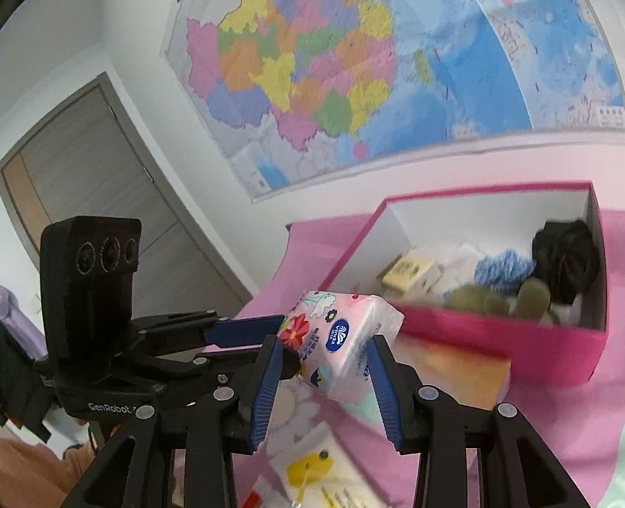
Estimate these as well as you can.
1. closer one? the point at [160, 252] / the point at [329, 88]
The point at [329, 88], I think.
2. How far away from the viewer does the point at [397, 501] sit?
It's about 141 mm away.
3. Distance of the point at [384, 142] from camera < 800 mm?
yes
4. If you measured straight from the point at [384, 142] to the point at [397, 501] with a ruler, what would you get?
My estimate is 436 mm.
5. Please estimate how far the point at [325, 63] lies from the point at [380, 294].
About 353 mm apart.
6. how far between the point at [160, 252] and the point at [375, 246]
About 1308 mm, straight-line.
